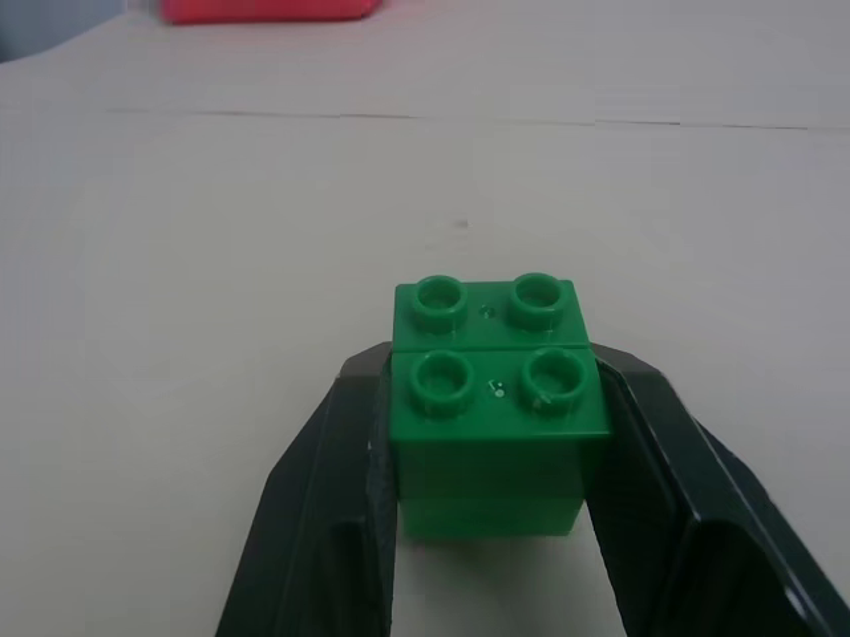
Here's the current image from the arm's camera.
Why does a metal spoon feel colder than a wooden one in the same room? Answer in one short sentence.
Metal conducts heat away from your hand faster than wood does.
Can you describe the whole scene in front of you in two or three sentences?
My two dark gripper fingers are closed around a green toy brick shape with four round studs on top. Behind it is a plain, pale surface with a thin line running across it. Part of a red object shows at the top edge of the view.
Ignore everything else; how wide is the green brick at (494,405)? Reply in plain English.
The span of the green brick at (494,405) from edge to edge is 2.9cm.
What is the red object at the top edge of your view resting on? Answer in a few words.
On the pale surface.
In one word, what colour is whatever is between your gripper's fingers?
Green
